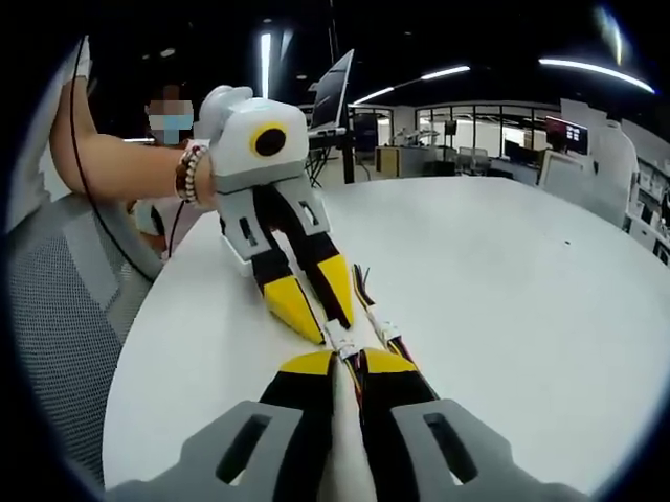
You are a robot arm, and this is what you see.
how far away is the surface at x=294, y=290 from the camera in this shot
In inches, please.

5.4 inches

So how far away from us is the surface at x=436, y=159 in this picture? In inches, please.

181.8 inches

Roughly how much farther back than the surface at x=245, y=127 is the surface at x=434, y=281? In inches, please.

2.7 inches

Do you think the surface at x=399, y=166 or the surface at x=505, y=186 is closer to the camera?

the surface at x=505, y=186

